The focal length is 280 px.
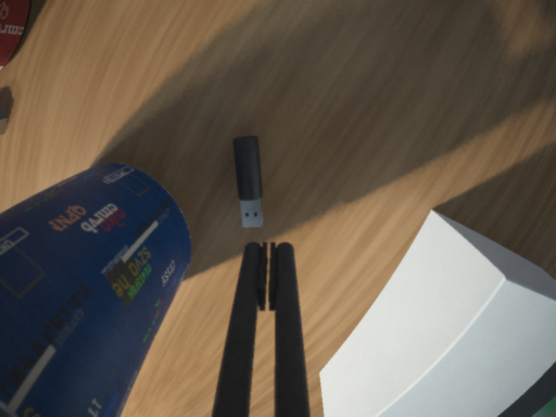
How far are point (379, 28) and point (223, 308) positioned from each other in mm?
154

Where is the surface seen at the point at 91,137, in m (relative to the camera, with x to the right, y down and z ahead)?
(-0.088, -0.034, 0.110)

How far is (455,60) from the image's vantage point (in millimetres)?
94

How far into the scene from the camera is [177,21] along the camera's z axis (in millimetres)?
92

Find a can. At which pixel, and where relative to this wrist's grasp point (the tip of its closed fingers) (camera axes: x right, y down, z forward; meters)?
(86, 290), offset (-0.043, 0.003, -0.048)

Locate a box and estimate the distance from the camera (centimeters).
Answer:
(446, 332), 8.2 centimeters

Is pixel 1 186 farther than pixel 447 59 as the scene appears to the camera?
Yes

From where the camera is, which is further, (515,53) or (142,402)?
(142,402)

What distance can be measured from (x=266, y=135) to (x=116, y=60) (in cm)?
7.6

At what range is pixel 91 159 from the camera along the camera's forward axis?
0.113m

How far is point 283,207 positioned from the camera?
4.78 inches

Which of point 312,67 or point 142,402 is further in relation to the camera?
point 142,402

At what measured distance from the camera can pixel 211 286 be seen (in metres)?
0.138

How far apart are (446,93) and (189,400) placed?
0.875ft

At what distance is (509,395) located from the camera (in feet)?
0.335

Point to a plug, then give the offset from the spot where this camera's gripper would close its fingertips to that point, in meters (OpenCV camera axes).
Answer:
(249, 179), offset (-0.008, -0.027, 0.003)

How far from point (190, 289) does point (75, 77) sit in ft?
0.402

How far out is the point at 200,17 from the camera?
9.2 centimetres

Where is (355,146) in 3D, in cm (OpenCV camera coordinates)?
(3.2, -2.6, 11.1)

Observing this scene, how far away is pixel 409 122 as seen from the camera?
10.6cm
